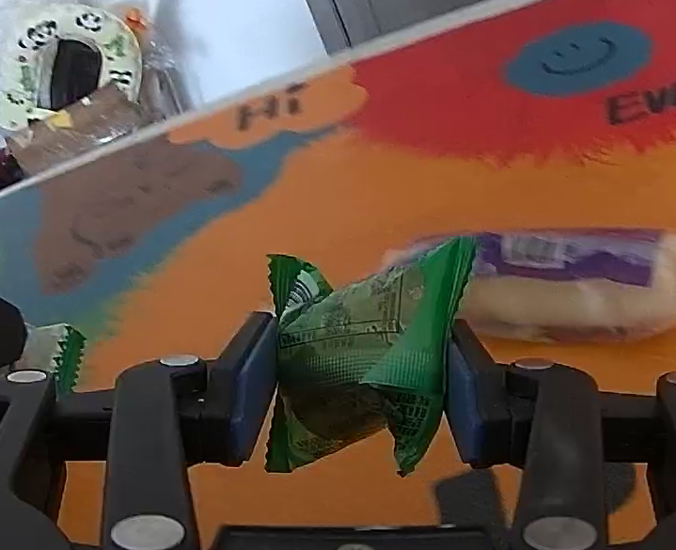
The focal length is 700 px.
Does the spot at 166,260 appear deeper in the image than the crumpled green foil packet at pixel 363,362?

yes

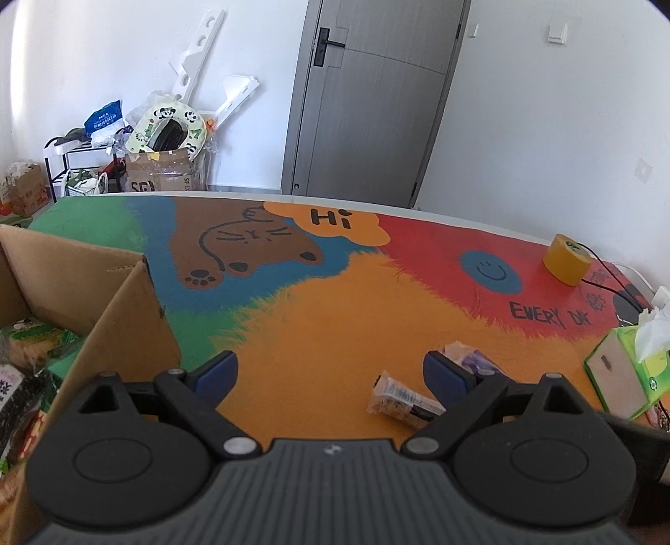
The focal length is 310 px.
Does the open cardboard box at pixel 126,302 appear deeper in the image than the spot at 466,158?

no

